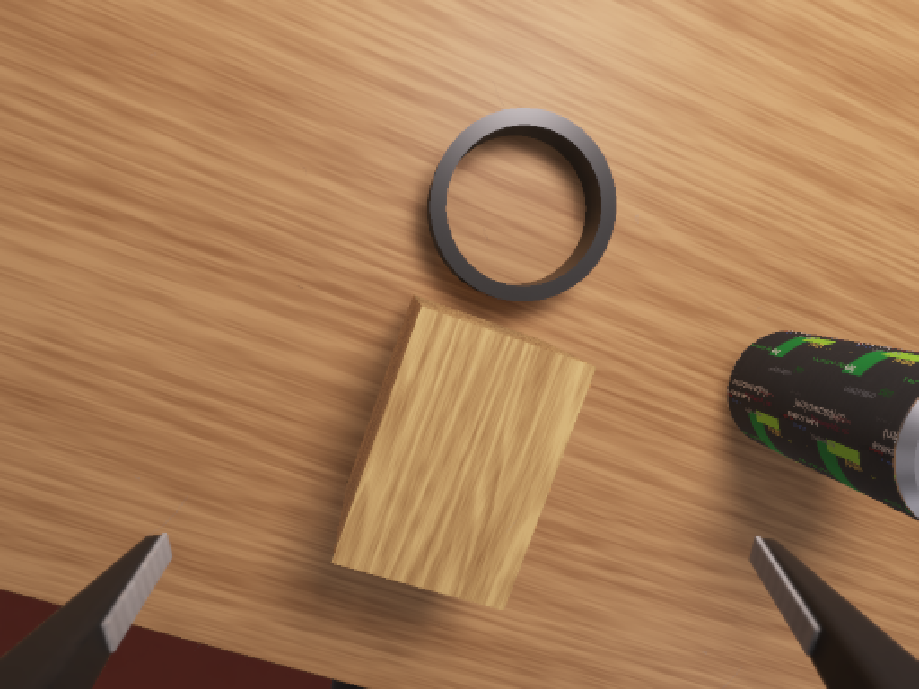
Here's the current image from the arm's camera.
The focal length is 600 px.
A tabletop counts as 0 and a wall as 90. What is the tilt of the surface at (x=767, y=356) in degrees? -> 90
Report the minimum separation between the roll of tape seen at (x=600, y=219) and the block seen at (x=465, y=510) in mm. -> 13
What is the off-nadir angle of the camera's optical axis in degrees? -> 10
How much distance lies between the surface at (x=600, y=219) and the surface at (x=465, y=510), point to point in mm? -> 153
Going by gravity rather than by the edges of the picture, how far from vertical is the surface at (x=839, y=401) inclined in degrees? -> 0
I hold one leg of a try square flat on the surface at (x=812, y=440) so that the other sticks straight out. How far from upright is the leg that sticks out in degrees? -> 90
